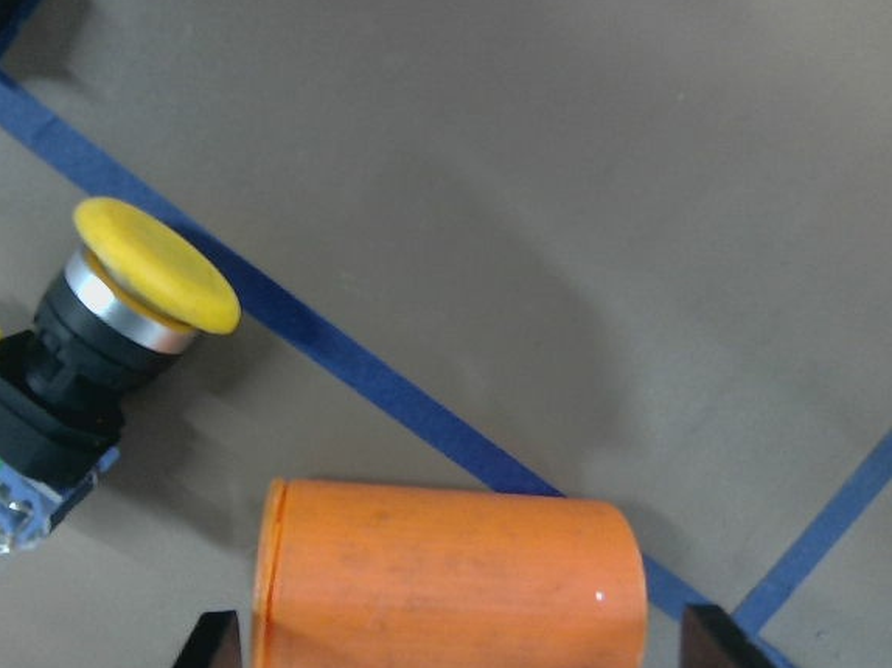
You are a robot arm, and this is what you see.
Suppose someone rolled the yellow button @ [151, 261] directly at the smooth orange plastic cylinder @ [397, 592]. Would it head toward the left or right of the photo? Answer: right
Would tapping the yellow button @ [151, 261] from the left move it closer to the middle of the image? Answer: yes
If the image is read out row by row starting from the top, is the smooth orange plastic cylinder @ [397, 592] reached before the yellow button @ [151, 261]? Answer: no
